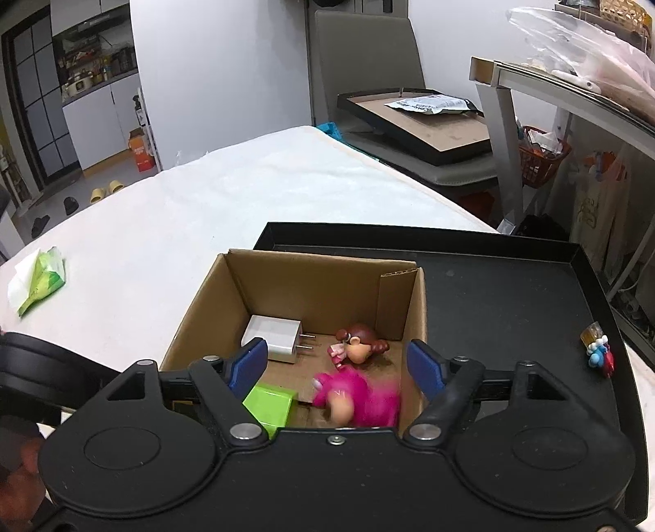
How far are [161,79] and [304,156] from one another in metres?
1.16

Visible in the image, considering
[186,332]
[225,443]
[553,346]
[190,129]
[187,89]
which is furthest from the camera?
[190,129]

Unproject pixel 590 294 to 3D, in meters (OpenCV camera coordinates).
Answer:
(0.305, 0.031, 0.271)

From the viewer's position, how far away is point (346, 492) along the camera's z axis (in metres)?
0.04

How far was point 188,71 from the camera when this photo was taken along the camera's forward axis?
1.13m

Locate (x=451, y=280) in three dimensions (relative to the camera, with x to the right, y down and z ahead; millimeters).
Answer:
(125, 13, 317)

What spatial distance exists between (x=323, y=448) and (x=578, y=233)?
70.6cm

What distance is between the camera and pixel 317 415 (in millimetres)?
214

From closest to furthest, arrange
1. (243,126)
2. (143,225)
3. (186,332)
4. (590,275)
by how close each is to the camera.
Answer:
1. (186,332)
2. (590,275)
3. (143,225)
4. (243,126)

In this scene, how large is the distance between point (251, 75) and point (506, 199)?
138.1cm

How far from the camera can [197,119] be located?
1302 millimetres

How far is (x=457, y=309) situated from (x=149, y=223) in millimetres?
482

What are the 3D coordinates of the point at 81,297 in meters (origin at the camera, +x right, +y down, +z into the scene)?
(-0.373, 0.042, 0.328)

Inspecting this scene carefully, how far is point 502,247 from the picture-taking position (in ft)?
1.07

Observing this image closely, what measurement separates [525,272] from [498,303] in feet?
0.23

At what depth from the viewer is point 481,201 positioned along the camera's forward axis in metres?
0.68

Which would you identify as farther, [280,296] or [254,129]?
[254,129]

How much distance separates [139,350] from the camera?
267 mm

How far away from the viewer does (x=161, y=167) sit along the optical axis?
4.607ft

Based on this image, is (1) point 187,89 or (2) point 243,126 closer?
(1) point 187,89

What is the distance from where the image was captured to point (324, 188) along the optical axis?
47.6 cm

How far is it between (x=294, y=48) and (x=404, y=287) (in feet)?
5.44
